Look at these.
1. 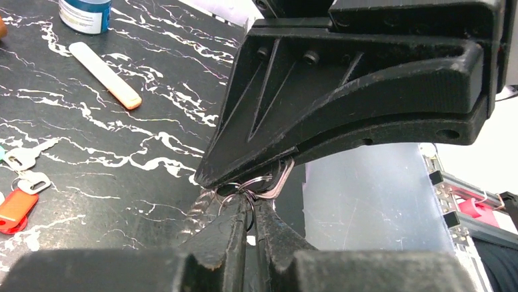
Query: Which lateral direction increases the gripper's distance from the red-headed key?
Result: right
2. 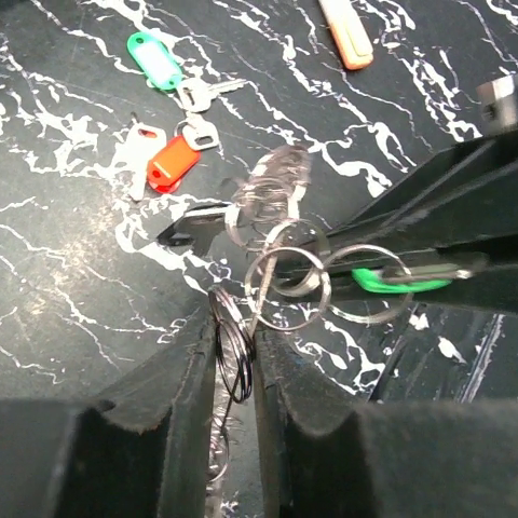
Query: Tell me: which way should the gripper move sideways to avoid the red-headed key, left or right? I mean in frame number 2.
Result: right
